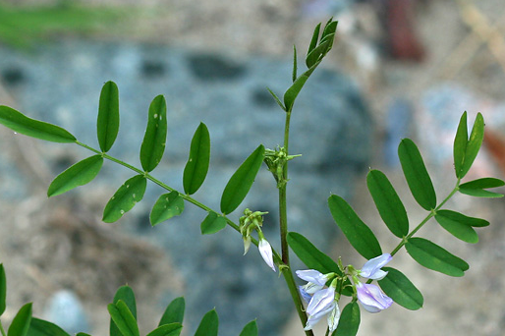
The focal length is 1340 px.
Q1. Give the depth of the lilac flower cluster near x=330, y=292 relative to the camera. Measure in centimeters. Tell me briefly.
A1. 46 cm from the camera.

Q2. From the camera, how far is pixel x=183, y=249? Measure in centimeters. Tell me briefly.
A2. Estimated at 95 cm.

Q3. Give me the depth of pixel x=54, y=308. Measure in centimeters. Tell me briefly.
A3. Depth: 88 cm.

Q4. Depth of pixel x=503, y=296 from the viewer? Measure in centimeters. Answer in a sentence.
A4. I'd say 99 cm.

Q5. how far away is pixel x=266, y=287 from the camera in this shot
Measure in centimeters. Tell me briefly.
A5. About 93 cm.

